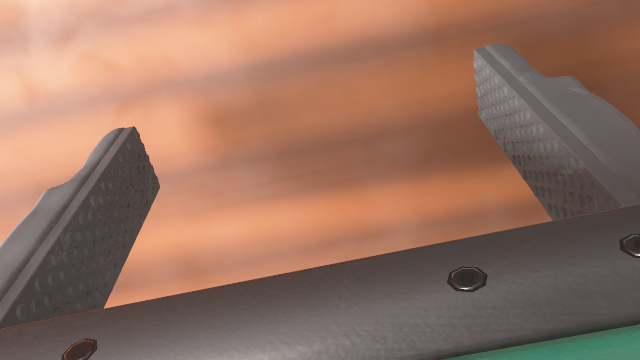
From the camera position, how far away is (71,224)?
0.438 feet

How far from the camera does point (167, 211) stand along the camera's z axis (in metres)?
0.25

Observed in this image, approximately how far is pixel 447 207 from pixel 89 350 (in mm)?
199

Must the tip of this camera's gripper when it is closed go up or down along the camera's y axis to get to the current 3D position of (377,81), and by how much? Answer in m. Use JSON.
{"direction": "up", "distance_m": 0.020}

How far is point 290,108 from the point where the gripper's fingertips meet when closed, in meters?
0.04

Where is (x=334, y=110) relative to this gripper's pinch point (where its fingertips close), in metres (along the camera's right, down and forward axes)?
(0.010, -0.009, 0.043)

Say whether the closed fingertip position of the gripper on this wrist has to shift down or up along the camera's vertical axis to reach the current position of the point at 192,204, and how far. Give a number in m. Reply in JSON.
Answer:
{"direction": "down", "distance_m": 0.030}

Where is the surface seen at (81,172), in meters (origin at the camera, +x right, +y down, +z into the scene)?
(-0.066, -0.002, 0.156)

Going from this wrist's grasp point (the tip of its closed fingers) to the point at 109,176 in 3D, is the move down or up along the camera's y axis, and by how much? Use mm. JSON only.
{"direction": "down", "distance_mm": 18}

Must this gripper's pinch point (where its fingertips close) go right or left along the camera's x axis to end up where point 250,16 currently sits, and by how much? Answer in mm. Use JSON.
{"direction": "left", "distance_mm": 22}

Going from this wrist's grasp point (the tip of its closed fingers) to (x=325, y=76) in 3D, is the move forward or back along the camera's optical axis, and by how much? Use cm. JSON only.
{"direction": "forward", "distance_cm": 3.6}

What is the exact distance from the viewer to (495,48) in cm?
16.8

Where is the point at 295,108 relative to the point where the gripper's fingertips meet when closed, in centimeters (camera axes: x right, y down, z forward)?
(-0.6, -1.0, 4.2)

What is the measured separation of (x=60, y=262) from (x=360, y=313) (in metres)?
0.09

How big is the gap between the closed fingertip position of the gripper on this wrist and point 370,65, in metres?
0.05

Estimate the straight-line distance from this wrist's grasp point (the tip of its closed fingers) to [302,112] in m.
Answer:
0.04

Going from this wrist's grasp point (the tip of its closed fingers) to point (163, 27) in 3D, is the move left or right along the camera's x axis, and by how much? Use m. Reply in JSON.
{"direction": "left", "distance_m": 0.055}

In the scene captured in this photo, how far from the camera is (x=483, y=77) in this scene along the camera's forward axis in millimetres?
166

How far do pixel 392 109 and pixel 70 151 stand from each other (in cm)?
13.4

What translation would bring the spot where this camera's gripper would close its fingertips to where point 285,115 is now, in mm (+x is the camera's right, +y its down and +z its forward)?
(-10, -7, 43)
